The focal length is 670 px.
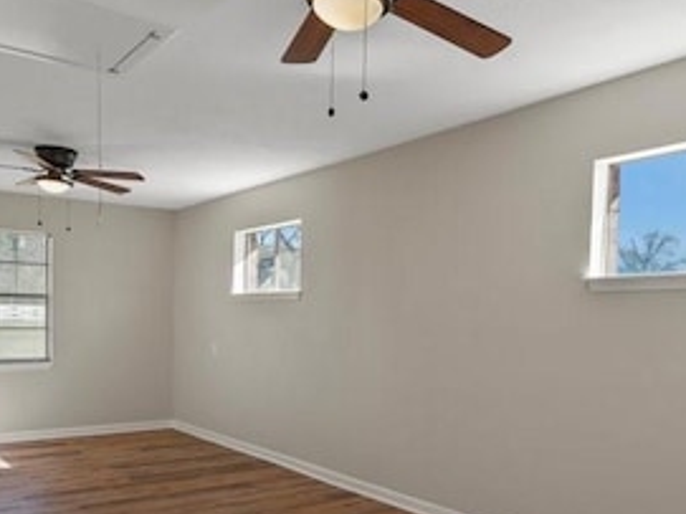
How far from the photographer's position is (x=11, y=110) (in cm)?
429

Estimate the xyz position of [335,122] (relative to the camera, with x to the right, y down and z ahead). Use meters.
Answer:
(-0.04, -0.86, 4.40)

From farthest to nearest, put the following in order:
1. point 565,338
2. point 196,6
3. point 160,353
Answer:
point 160,353
point 565,338
point 196,6

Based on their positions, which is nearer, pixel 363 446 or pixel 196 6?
pixel 196 6

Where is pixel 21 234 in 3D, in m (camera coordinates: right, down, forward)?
(-3.31, -0.22, 7.19)

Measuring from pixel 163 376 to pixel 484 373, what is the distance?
4.94m

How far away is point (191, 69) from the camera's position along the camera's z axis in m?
3.51

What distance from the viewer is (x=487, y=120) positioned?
420 cm

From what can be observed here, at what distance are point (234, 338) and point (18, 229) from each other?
8.21ft

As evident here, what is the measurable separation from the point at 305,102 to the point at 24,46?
1.47 meters

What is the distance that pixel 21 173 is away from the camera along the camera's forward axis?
6272mm

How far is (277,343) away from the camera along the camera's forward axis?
20.2ft

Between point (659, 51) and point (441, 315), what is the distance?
205 cm

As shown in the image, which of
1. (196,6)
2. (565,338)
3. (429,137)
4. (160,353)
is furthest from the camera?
(160,353)

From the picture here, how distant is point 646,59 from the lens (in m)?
3.20

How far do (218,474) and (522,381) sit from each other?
293 centimetres

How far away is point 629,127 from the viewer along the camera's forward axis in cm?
340

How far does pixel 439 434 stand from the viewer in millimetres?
4370

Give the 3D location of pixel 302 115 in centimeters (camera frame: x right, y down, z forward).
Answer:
(-24, -87, 424)

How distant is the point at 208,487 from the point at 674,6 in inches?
175

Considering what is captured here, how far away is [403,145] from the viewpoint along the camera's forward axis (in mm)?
4858

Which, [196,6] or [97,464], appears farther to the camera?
[97,464]
